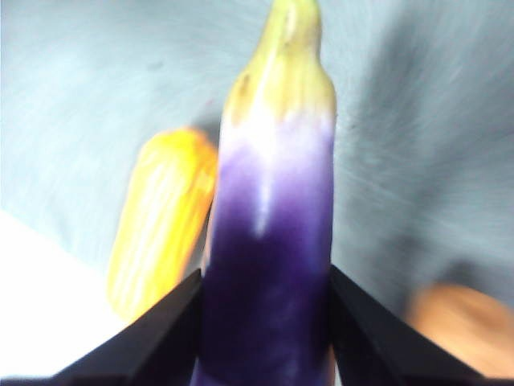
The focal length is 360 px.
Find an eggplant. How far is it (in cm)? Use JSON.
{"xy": [269, 242], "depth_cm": 8.6}
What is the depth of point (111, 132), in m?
0.242
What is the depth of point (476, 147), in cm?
18.7
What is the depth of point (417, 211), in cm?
19.8
